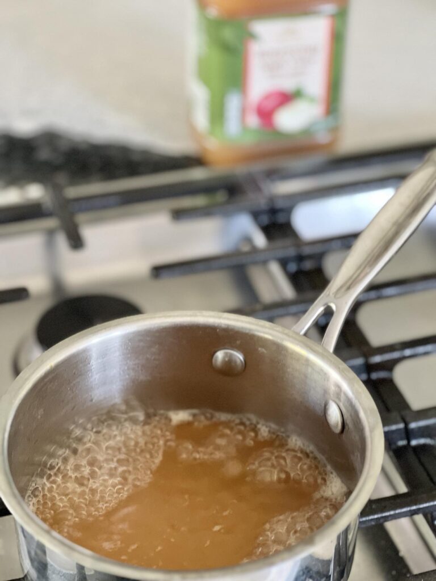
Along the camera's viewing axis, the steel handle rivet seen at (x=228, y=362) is 64 cm out.
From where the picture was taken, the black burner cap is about 71 cm away.
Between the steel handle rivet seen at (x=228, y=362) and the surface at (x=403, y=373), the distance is 13 cm.
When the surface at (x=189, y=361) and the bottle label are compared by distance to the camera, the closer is the surface at (x=189, y=361).
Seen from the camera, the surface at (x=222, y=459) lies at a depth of 63 cm.
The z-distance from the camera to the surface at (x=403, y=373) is 73 cm.
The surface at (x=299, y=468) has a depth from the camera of 62 cm.
